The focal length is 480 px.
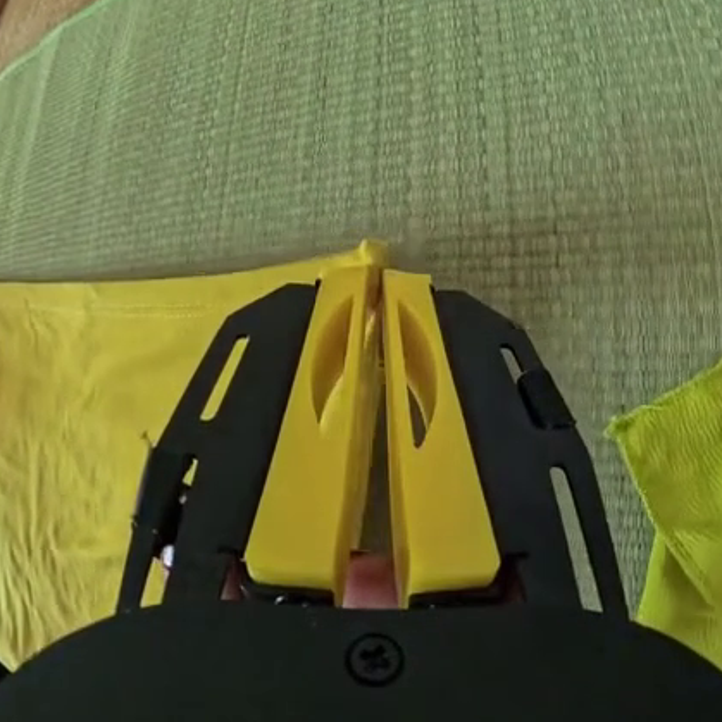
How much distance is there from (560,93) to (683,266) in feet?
0.32

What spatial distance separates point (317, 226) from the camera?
24.8cm

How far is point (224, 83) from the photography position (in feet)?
0.93

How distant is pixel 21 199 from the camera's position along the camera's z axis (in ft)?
1.32

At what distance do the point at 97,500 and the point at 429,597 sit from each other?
325 mm

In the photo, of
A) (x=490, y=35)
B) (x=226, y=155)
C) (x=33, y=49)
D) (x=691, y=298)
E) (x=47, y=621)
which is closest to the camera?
(x=691, y=298)

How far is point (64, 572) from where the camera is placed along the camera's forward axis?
0.34 m

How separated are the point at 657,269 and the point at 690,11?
133 millimetres

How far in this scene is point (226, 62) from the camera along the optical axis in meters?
0.28

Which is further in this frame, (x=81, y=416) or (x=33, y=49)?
(x=33, y=49)

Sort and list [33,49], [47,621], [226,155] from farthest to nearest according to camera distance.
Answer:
1. [33,49]
2. [47,621]
3. [226,155]

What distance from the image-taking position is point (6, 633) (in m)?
0.37

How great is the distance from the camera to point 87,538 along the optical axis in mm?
320

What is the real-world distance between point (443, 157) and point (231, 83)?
0.17 meters

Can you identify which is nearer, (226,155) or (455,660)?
(455,660)

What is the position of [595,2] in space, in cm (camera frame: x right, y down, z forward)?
(11.7, -17.4, 17.9)

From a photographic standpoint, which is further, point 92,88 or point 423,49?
point 92,88

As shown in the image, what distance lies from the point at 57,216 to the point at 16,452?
0.703 ft

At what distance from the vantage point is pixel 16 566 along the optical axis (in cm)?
37.3

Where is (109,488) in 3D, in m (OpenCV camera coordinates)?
(-0.172, 0.091, 0.306)

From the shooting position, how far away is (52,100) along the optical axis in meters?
0.39

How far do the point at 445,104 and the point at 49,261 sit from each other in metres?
0.36

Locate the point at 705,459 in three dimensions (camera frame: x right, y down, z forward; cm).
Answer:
(11.8, 3.8, 14.2)
